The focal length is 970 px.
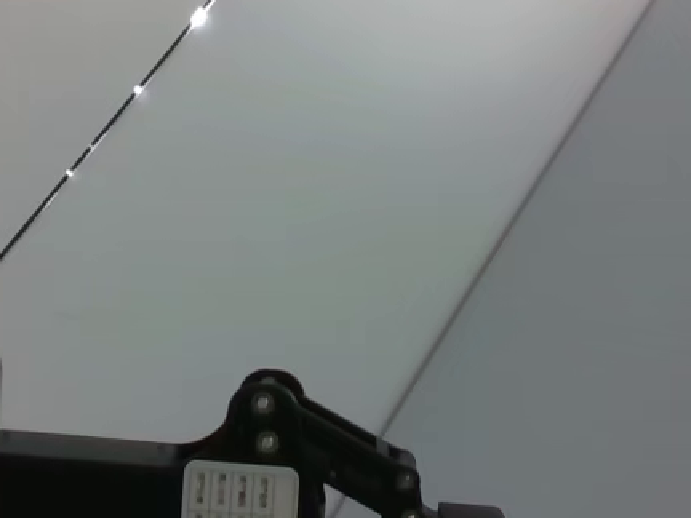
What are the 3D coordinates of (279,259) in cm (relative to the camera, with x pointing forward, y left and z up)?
(83.2, 5.7, -0.1)

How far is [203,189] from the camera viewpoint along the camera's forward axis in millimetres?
804

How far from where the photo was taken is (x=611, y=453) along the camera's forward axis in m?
0.69

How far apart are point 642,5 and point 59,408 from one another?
72.3 cm

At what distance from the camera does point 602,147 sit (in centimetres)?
93.6

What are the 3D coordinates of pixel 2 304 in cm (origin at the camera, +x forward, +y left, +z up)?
(71.7, 25.7, -3.4)

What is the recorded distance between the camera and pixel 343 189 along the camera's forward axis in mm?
866

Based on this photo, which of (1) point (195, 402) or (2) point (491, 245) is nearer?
(1) point (195, 402)

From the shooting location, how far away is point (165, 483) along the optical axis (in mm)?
269

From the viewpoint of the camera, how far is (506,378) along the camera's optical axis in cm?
81.1

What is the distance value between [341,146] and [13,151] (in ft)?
0.94

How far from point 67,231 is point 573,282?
420 mm

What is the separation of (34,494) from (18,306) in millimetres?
483

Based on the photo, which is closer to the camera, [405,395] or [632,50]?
[405,395]

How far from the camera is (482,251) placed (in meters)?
0.93

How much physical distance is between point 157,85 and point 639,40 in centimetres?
51.4

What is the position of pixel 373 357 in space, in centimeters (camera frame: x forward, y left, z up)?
(86.9, -2.5, -8.8)

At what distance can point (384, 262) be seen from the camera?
2.892ft

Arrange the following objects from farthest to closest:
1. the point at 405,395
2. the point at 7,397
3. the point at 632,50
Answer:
the point at 632,50
the point at 405,395
the point at 7,397

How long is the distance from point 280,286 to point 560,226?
26.7cm

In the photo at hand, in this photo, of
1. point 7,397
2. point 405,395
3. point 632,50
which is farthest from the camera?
point 632,50

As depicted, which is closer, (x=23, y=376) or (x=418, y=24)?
(x=23, y=376)

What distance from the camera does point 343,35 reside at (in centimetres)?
87.8
